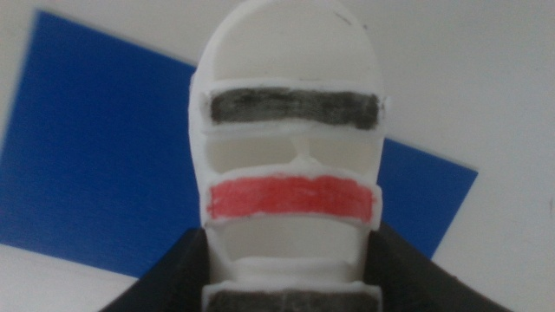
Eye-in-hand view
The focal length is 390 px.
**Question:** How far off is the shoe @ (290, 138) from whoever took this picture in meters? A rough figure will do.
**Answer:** 0.09

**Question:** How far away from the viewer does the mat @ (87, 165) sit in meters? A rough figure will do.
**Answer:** 0.17

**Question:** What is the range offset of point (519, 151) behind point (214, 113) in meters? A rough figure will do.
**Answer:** 0.11

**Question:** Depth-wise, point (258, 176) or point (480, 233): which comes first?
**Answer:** point (258, 176)

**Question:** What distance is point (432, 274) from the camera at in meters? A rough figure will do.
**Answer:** 0.09

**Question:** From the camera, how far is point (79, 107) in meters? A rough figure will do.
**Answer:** 0.17

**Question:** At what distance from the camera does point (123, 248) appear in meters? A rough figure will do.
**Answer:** 0.18

